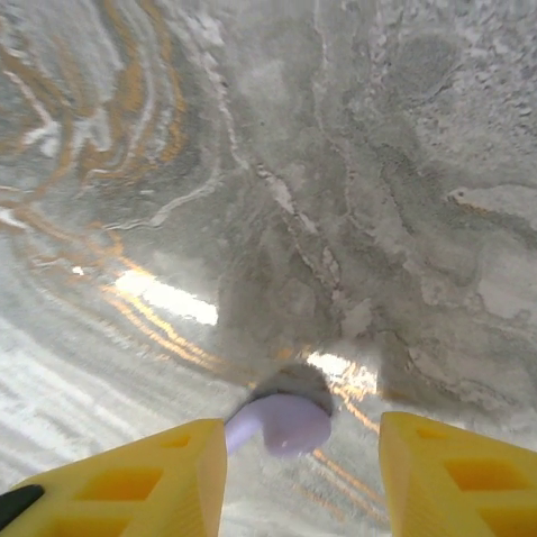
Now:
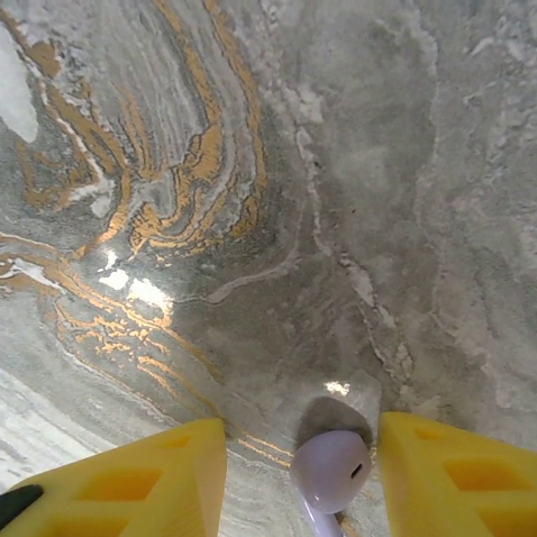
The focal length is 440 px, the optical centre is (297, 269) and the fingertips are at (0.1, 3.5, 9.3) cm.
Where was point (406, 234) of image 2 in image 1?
[311, 140]
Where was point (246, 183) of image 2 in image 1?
[167, 110]
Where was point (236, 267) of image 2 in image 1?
[170, 190]
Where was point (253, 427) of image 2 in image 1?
[207, 346]
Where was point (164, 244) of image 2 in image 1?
[107, 175]
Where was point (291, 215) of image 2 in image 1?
[209, 134]
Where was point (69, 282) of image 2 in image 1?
[33, 221]
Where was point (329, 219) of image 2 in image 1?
[242, 134]
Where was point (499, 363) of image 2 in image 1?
[419, 259]
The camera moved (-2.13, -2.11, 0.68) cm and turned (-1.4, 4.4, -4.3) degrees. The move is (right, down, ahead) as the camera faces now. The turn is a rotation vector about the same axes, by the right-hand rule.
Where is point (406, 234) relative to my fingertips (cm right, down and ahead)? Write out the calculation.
Same point in image 1: (311, 140)
Lens distortion: small
With the camera's turn undone = (311, 140) rotated by (1.4, -4.4, 4.3) degrees = (287, 128)
Parallax in x = 287 − 406 = -119 px
Pixels from centre = 287 − 297 = -10 px
Depth = (focal length × move right − pixels from centre × move ahead) / parallax = (440 × (-2.13) − (-10) × 0.68) / (-119) = (-937.2 − (-6.8)) / (-119) = -930.4 / (-119) = 7.8 cm
Right of the camera = (x − centre x) × depth / focal length = (406 − 297) × 7.8 / 440 = 1.9 cm
Down from the camera = (y − centre y) × depth / focal length = (234 − 269) × 7.8 / 440 = -0.6 cm
From the fingertips = (right, down, depth) − fingertips = (1.9, -0.6, 7.8) − (0.1, 3.5, 9.3) = (1.8, -4.1, -1.5) cm
Would the fingertips close on that exact spot? no
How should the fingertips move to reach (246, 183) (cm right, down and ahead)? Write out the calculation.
Same point in image 1: (167, 110)
Lens distortion: small
With the camera's turn undone = (167, 110) rotated by (1.4, -4.4, 4.3) degrees = (141, 83)
Parallax in x = 141 − 246 = -105 px
Pixels from centre = 141 − 297 = -156 px
Depth = (focal length × move right − pixels from centre × move ahead) / parallax = (440 × (-2.13) − (-156) × 0.68) / (-105) = (-937.2 − (-106.08)) / (-105) = -831.12 / (-105) = 7.9 cm
Right of the camera = (x − centre x) × depth / focal length = (246 − 297) × 7.9 / 440 = -0.9 cm
Down from the camera = (y − centre y) × depth / focal length = (183 − 269) × 7.9 / 440 = -1.5 cm
From the fingertips = (right, down, depth) − fingertips = (-0.9, -1.5, 7.9) − (0.1, 3.5, 9.3) = (-1.0, -5.0, -1.4) cm
Would the fingertips close on that exact spot? no
